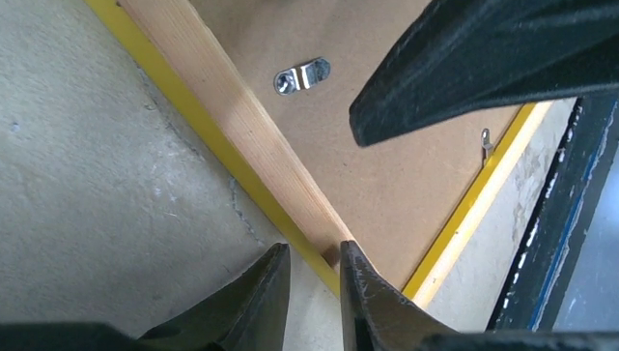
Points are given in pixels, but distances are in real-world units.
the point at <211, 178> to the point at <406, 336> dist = 9 cm
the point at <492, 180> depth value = 23 cm
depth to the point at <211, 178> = 14 cm
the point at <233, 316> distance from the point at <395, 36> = 13 cm
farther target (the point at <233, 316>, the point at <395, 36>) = the point at <395, 36>
